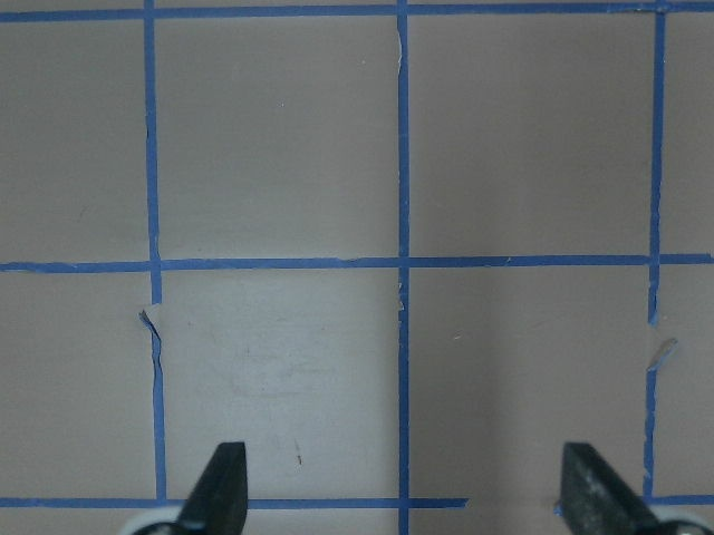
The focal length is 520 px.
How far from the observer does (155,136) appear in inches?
19.35

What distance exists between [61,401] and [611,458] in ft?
1.789

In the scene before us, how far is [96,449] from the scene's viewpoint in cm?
51.0

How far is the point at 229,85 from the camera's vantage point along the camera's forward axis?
1.601ft

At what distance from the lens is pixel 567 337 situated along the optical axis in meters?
0.501

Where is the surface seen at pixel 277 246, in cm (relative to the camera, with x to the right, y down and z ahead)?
(-8.2, -1.9, 49.7)

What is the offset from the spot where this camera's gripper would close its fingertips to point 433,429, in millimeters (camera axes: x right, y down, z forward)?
(58, 102, 346)

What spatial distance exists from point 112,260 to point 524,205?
40.1cm

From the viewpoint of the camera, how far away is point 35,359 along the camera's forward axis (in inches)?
19.87

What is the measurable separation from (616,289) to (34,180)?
1.873 feet

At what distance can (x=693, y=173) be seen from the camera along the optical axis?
492 millimetres

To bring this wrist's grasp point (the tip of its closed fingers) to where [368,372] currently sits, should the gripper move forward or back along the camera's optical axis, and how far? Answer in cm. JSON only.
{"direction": "forward", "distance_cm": 34.3}

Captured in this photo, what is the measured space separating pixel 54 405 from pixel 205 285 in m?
0.193

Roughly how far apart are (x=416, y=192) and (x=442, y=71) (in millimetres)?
115

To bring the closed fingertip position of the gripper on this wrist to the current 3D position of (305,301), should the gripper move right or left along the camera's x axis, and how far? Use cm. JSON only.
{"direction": "left", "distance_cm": 6.7}

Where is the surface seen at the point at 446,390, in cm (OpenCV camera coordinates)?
(8.3, 12.2, 50.5)

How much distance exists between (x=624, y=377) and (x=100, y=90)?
22.63 inches

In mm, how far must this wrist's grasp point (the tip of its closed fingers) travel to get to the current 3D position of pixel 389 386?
350

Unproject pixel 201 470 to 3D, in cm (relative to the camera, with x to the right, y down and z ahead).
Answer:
(-15.9, 20.3, 51.1)

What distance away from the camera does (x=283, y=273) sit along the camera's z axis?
1.635 ft

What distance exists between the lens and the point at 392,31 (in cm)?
48.4

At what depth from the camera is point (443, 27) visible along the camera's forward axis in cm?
48.4
